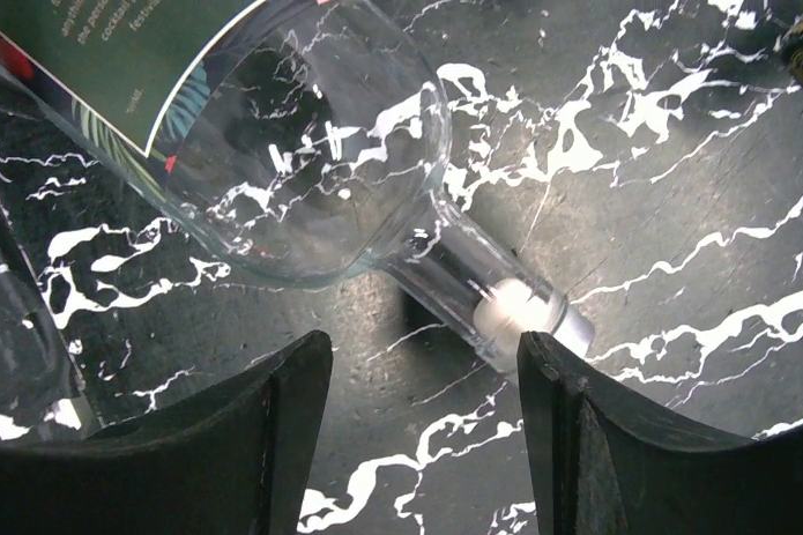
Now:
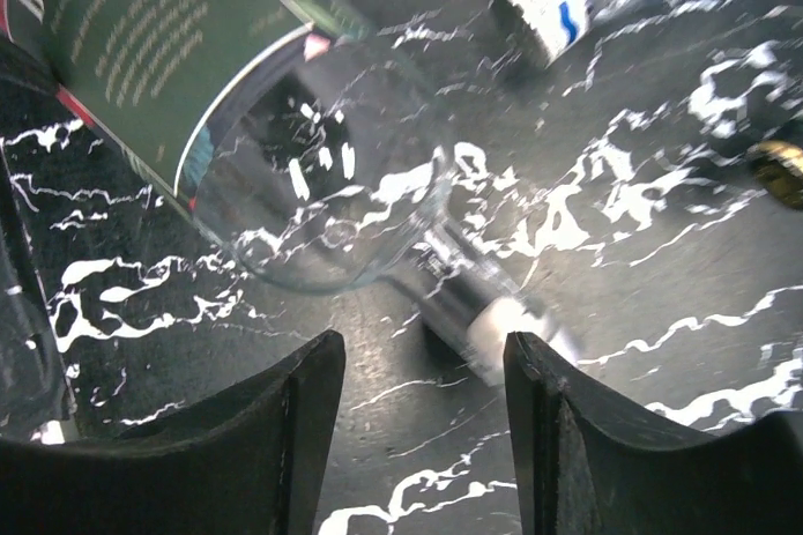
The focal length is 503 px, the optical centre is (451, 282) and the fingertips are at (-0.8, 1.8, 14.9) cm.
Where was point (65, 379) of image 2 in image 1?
[69, 356]
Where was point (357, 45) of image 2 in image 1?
out of view
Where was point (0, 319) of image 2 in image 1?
out of view
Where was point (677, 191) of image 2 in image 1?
[696, 96]
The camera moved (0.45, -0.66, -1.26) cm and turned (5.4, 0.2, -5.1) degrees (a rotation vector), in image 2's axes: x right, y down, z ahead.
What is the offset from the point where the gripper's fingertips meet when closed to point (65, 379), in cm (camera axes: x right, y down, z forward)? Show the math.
In image 1: (69, 356)
Lens distortion: small
With the camera's turn undone = (69, 356) rotated by (-5.4, -0.2, 5.1) degrees = (53, 370)
Shift in x = 53 - 65 = -12 px
Pixels from centre = 53 - 451 = -398 px
Depth = (focal length × move right - pixels from centre × move ahead) / shift = (503 × 0.45 - (-398) × (-1.26)) / (-12) = (226.35 - 501.48) / (-12) = -275.13 / (-12) = 22.9 cm
Right of the camera ≈ -17.9 cm
Down from the camera ≈ 4.5 cm
Offset = (right, down, depth) - fingertips = (-17.9, 4.5, 22.9) - (-0.8, 1.8, 14.9) = (-17.1, 2.7, 8.0) cm
Between the fingers? no
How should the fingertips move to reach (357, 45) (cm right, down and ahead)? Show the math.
In image 1: out of view, so can't triangulate
Depth ≈ 14.2 cm
Right of the camera = (x - centre x) × depth / focal length = (357 - 451) × 14.2 / 503 = -2.7 cm
Down from the camera = (y - centre y) × depth / focal length = (45 - 282) × 14.2 / 503 = -6.7 cm
Offset = (right, down, depth) - fingertips = (-2.7, -6.7, 14.2) - (-0.8, 1.8, 14.9) = (-1.9, -8.5, -0.7) cm
Between the fingers? no
